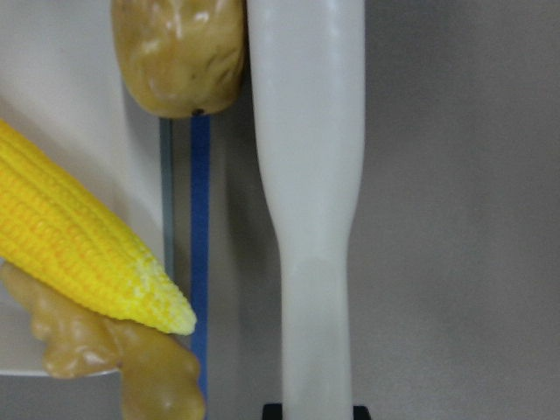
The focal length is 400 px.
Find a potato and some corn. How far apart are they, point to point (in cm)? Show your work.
Potato: pixel (179, 48), depth ≈ 13.7 cm
Corn: pixel (61, 235), depth ≈ 17.7 cm
Gap in the image plane ≈ 9.1 cm
Depth gap = 17.7 − 13.7 = 4.0 cm
Total distance = √(gap in the image plane² + depth gap²) = √(9.1² + 4.0²) = 9.9 cm
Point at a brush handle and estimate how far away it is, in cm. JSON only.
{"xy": [306, 43], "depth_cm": 11.9}
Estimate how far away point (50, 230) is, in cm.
17.7
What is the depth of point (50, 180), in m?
0.179
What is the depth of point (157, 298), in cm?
18.8
